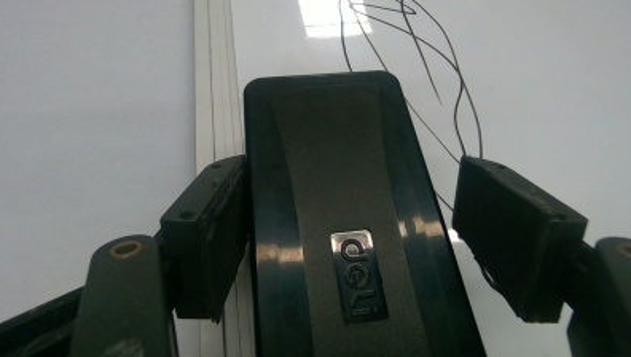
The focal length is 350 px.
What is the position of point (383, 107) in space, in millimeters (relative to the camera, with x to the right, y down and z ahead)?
(18, -19, 92)

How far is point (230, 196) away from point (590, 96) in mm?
168

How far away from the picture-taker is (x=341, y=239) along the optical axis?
76 millimetres

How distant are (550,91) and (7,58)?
250mm

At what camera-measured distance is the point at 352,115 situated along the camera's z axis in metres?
0.09

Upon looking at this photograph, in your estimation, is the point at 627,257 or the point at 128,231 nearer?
the point at 627,257

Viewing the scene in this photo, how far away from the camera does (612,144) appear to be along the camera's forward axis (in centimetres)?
14.3

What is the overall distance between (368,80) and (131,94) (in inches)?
4.41

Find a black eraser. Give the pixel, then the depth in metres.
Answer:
(338, 215), 0.079 metres

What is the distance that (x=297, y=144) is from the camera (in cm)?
8.7

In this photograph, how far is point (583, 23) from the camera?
0.18 m

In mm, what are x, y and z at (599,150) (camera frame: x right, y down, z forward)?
(117, -12, 141)

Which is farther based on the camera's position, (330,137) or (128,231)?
(128,231)

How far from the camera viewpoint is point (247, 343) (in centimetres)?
9.1

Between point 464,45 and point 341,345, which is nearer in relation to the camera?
point 341,345

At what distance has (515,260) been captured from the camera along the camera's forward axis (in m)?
0.07

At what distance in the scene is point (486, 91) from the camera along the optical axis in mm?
154

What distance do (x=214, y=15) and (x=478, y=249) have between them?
0.496 ft
